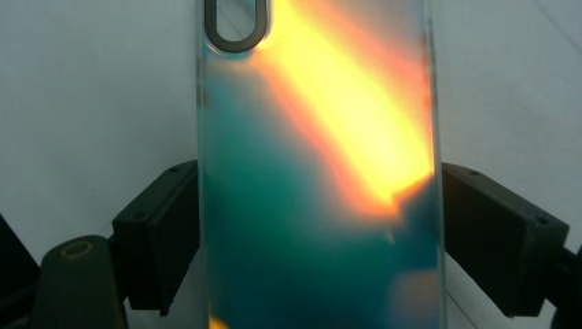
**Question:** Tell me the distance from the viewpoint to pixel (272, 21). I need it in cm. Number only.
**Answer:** 8.5

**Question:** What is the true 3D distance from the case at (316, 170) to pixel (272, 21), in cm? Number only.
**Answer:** 4.5

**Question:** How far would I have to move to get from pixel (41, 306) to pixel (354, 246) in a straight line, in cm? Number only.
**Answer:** 6.8

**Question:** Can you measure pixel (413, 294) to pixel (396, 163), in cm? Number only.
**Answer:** 3.7

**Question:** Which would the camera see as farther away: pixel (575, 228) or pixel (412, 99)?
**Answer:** pixel (575, 228)

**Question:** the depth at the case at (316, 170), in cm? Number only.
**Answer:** 8.4

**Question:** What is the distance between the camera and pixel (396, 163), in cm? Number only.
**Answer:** 8.4

